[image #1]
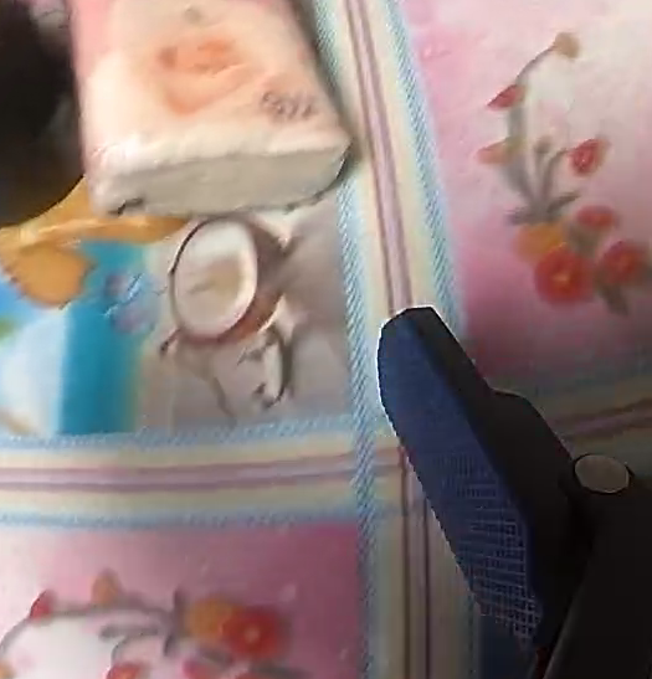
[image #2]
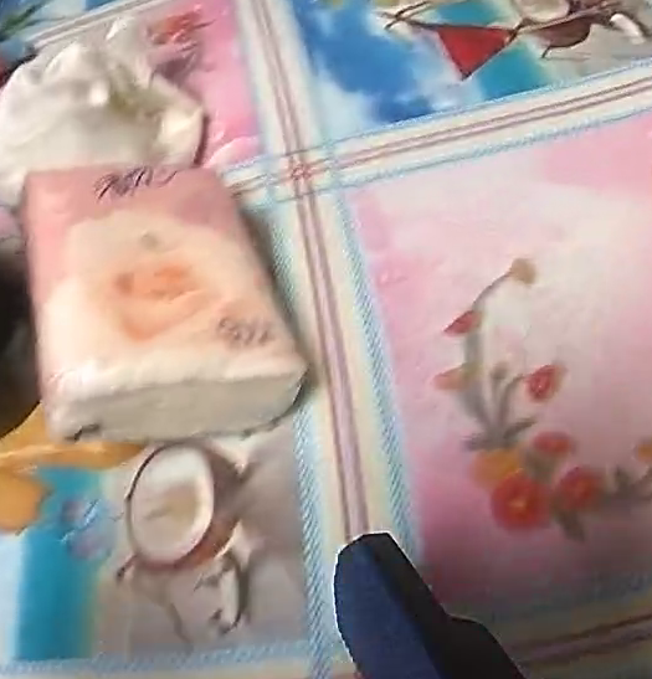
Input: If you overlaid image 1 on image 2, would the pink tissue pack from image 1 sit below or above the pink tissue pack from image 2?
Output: above
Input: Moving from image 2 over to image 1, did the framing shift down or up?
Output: down
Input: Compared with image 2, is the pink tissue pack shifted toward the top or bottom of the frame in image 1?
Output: top
